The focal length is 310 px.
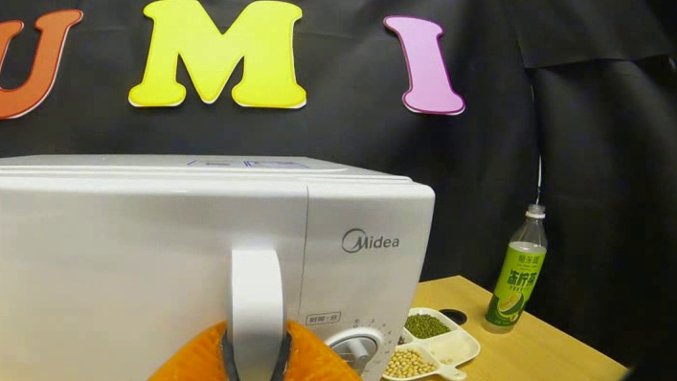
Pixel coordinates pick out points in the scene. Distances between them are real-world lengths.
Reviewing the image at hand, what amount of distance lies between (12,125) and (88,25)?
29.0 cm

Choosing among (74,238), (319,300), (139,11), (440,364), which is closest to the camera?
(74,238)

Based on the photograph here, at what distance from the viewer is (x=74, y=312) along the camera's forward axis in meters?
0.10

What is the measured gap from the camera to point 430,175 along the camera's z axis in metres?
0.65

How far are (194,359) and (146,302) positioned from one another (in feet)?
0.15

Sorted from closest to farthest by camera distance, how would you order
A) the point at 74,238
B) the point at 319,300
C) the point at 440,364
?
the point at 74,238, the point at 319,300, the point at 440,364

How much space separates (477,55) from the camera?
68.5 centimetres

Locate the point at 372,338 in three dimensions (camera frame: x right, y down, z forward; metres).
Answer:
(0.024, 0.093, 0.154)

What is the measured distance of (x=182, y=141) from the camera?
0.48 metres

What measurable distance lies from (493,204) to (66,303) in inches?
32.09

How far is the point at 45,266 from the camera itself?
89 mm

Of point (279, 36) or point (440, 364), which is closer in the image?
point (440, 364)

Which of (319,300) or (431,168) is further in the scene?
(431,168)

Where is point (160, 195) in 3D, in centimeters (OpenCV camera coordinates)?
(-7.2, 0.3, 10.9)

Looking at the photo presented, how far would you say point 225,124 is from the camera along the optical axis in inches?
19.83

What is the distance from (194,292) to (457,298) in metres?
0.51

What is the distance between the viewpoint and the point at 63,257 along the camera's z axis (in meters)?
0.09

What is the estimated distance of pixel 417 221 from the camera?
15.8 cm

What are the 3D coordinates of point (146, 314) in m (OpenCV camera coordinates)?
(-0.087, 0.069, 0.113)

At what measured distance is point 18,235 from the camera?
0.268 ft

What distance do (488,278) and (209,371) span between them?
2.738ft

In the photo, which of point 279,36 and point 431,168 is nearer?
point 279,36

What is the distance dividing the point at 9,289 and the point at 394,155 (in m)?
0.62
